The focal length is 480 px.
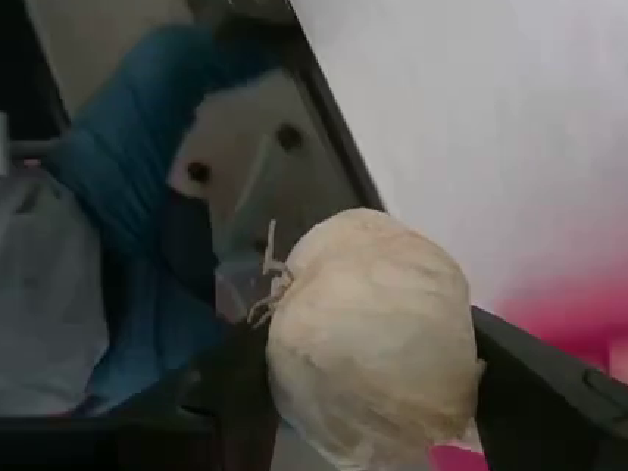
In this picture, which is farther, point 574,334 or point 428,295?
point 574,334

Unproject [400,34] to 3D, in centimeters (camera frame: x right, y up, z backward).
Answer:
(4.0, 9.1, -21.6)

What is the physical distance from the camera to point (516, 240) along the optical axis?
199 millimetres

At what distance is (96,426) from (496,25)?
205 millimetres

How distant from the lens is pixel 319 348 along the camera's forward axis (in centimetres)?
8.7

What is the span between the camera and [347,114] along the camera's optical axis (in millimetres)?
239

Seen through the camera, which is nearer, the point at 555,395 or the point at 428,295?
the point at 555,395

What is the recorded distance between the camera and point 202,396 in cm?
6.4

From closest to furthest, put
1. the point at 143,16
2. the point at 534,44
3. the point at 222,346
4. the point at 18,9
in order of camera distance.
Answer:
the point at 222,346 → the point at 534,44 → the point at 143,16 → the point at 18,9

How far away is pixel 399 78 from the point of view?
0.722ft

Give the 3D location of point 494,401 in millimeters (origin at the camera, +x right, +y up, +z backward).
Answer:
(33, -30, -84)

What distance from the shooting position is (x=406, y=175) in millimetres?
225

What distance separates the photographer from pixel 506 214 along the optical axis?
0.201 metres

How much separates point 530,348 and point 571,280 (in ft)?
0.414

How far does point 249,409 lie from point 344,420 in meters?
0.024

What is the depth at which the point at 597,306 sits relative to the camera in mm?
184

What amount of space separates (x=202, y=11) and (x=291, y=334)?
196 mm

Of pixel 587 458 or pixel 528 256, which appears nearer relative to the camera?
pixel 587 458

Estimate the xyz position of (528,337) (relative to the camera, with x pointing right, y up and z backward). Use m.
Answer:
(0.040, -0.019, -0.087)

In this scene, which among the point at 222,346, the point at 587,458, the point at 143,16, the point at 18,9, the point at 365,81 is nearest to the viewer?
the point at 587,458

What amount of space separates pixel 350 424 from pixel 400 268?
0.031 m

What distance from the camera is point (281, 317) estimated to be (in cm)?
9.3
